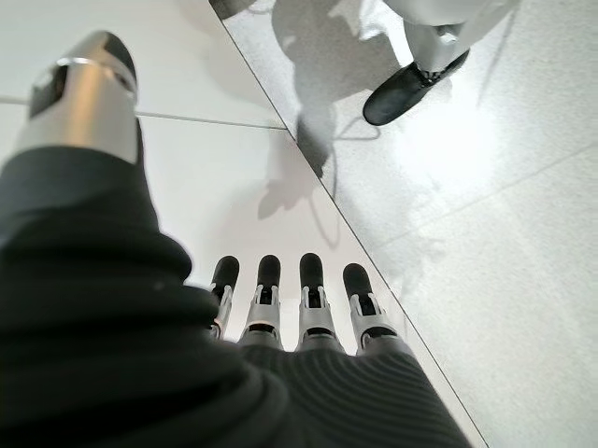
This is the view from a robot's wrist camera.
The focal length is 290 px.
How do the surface at (177,96) and the surface at (523,307) compare, which is closer to the camera?
Answer: the surface at (177,96)
How do the surface at (382,183) and the surface at (281,217) compare, which is closer to the camera?
Answer: the surface at (281,217)
farther from camera: the surface at (429,341) or the surface at (445,104)?
Answer: the surface at (429,341)
the depth at the surface at (475,252)?
Answer: roughly 57.8 cm
